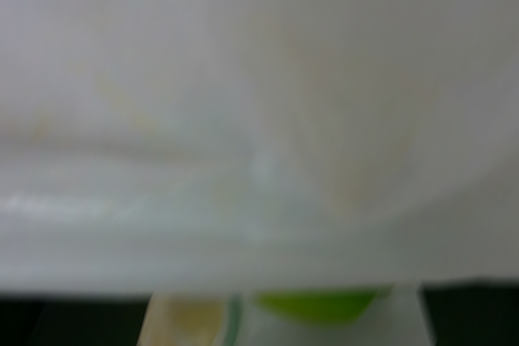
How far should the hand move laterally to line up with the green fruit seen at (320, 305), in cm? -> 1.5 cm to the right
